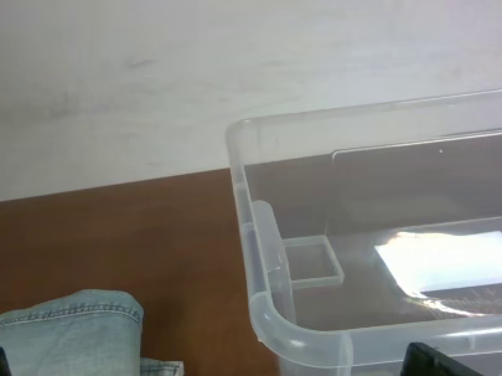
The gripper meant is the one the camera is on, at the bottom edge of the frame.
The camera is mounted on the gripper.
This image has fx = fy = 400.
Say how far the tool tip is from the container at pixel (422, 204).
37.0 cm
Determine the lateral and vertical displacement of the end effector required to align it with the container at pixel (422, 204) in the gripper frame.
right 20.9 cm / down 8.3 cm
